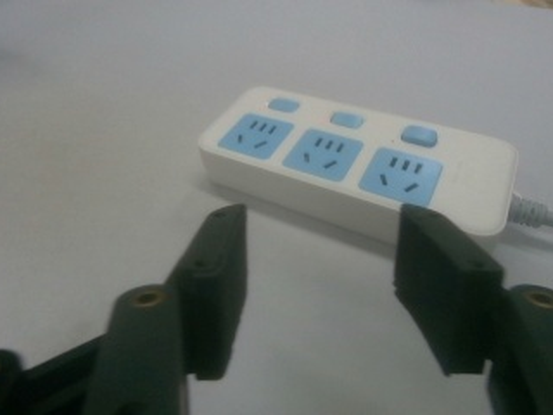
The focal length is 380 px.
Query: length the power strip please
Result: 0.163 m.
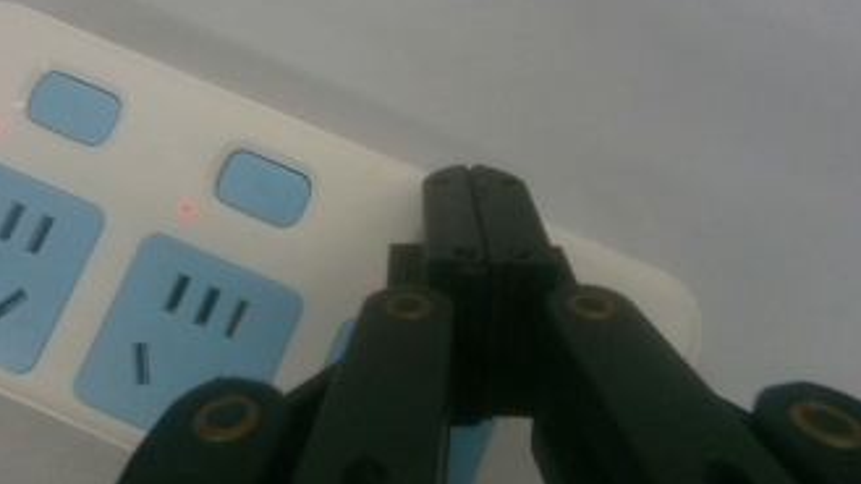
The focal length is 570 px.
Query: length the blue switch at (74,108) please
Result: 0.018 m.
